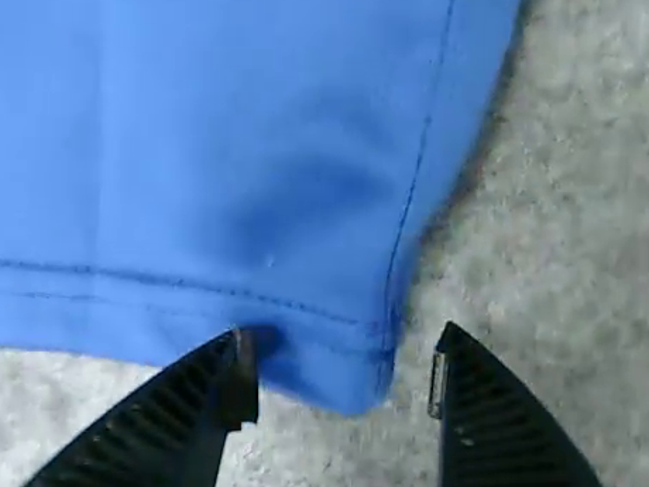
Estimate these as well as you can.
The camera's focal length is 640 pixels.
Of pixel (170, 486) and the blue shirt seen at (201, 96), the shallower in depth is pixel (170, 486).
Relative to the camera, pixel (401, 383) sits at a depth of 15.0 cm.
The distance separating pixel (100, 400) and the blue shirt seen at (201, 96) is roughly 7.4 cm.
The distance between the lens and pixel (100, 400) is 14.7 cm.
